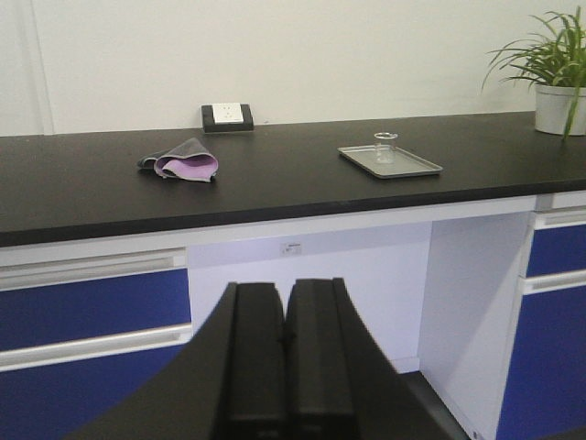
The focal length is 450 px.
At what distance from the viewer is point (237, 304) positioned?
0.107 metres

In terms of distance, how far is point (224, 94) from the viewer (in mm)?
1397

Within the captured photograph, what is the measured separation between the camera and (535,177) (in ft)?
2.932

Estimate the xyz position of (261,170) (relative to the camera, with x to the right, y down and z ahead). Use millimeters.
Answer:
(-44, -62, 939)

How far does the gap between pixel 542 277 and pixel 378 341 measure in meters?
0.561

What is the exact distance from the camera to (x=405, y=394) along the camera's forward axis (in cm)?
7.6

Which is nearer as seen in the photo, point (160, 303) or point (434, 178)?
point (160, 303)

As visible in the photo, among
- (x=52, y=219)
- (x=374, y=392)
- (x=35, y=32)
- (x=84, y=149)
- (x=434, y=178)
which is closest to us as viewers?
(x=374, y=392)

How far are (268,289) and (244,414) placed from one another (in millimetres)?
40

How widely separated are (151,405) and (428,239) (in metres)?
1.312

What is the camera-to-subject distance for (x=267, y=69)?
4.601 ft

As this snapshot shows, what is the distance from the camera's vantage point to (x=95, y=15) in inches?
49.26

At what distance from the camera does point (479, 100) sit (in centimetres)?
160.7

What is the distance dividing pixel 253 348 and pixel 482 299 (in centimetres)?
113.2

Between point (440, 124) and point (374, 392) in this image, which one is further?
point (440, 124)

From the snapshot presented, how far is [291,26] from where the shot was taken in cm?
137.8

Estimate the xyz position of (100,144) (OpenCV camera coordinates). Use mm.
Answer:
(-474, -147, 1183)

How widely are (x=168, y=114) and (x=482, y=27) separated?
1.069 meters

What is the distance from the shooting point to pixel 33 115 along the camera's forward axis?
1293mm

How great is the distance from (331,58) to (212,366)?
4.752 ft

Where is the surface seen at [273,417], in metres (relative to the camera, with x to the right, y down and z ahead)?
(-0.002, 0.036, 0.075)

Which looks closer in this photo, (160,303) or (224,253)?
(160,303)

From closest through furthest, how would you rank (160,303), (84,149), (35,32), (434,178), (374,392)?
(374,392), (160,303), (434,178), (84,149), (35,32)
